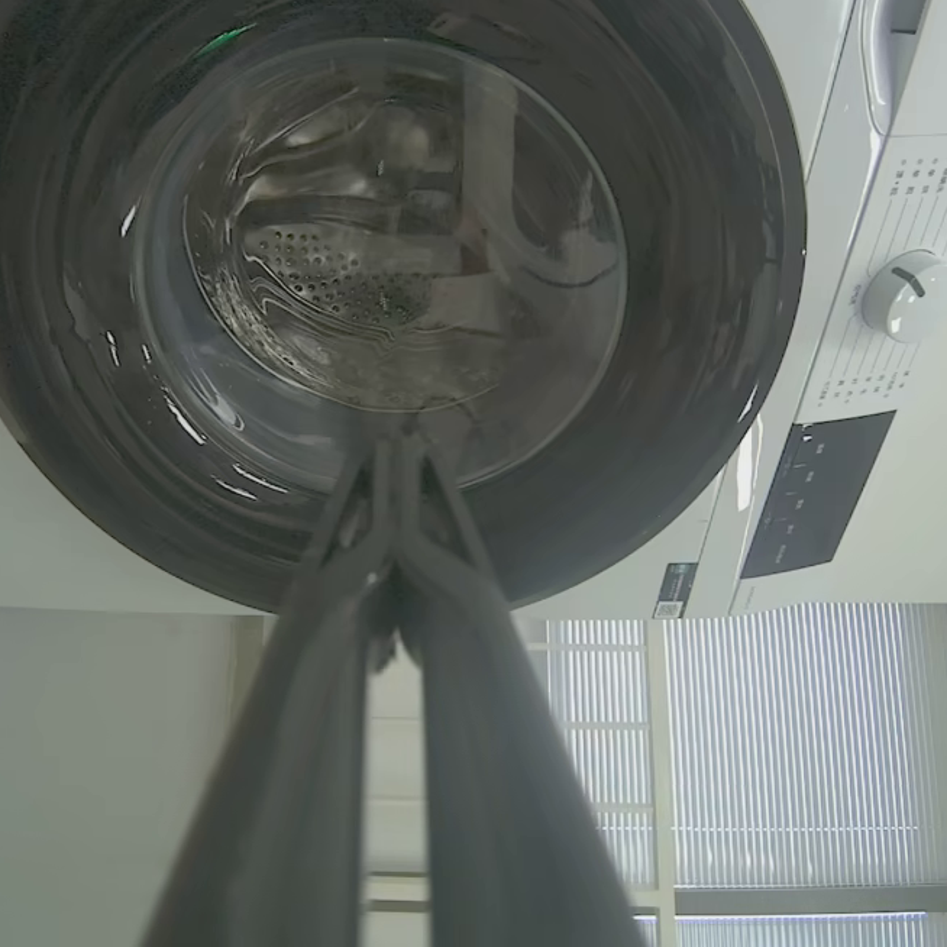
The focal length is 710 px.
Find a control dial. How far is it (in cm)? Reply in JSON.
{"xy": [910, 297], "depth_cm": 43.8}
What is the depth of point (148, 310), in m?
0.459
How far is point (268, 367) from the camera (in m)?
0.538
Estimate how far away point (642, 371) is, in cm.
44.2
